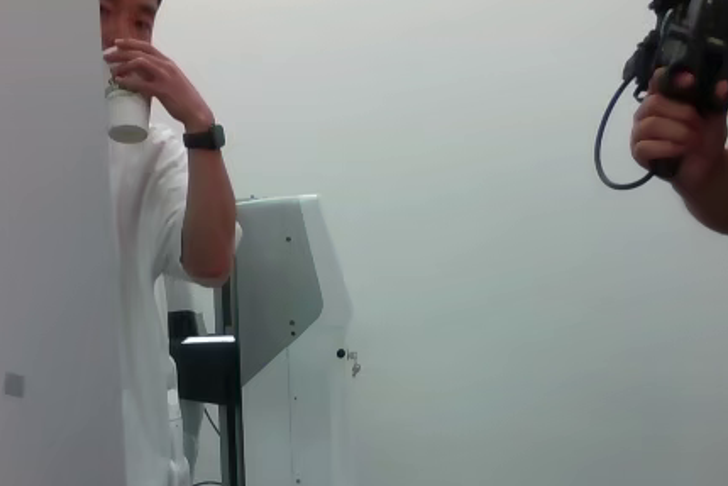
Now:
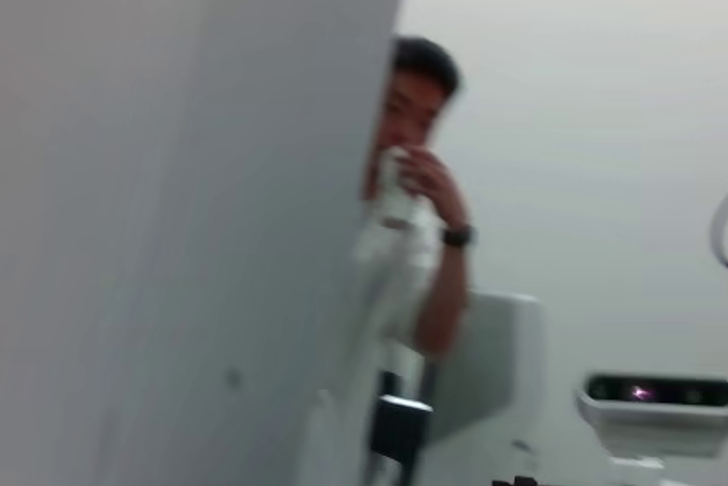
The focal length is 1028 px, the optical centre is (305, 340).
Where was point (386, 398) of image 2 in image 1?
[187, 341]
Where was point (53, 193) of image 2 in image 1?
out of view
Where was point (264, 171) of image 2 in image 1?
out of view
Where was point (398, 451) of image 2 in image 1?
[215, 393]
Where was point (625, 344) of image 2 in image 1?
[411, 220]
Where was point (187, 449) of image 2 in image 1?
out of view
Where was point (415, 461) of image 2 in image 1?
[240, 398]
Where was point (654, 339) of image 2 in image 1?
[438, 208]
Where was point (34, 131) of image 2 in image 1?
out of view
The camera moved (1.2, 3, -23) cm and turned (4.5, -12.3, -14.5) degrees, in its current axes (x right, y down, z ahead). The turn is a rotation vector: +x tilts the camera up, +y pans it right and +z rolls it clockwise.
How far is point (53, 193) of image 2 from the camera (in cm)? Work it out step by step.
In image 1: out of view, so can't triangulate
Estimated depth ≈ 87.7 cm
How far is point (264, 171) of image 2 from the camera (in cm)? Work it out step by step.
In image 1: out of view, so can't triangulate
Estimated depth ≈ 117.2 cm
